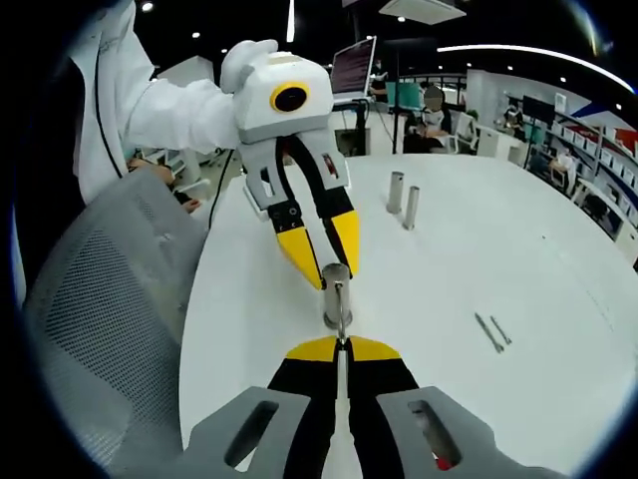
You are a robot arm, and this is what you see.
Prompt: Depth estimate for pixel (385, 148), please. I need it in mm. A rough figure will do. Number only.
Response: 1962

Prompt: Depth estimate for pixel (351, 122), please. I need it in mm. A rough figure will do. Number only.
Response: 1720

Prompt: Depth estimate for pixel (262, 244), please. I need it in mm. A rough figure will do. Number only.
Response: 282

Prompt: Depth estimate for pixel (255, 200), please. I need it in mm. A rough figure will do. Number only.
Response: 146

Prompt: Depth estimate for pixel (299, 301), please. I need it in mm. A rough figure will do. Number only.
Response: 206

